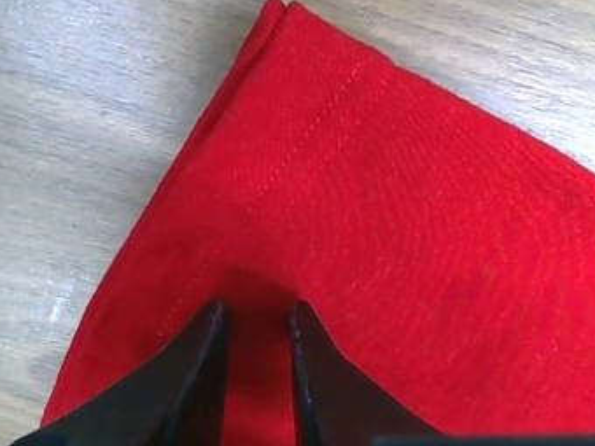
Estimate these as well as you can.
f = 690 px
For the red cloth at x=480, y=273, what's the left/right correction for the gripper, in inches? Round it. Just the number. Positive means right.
2

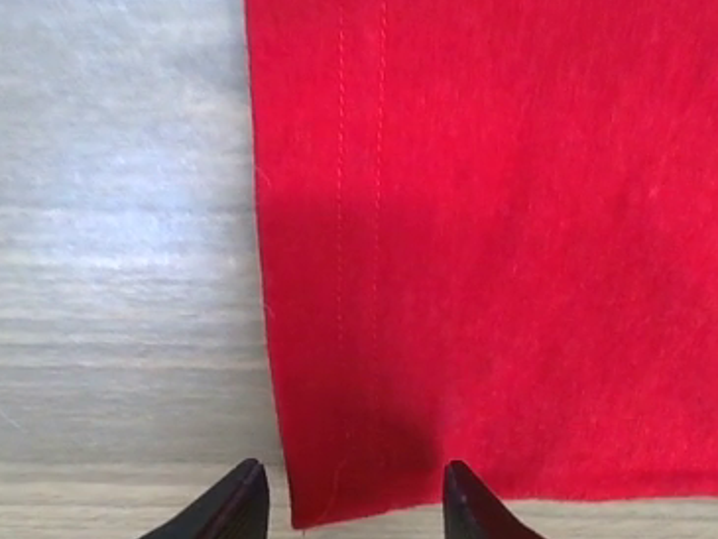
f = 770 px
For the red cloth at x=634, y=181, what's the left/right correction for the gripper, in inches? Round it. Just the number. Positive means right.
2

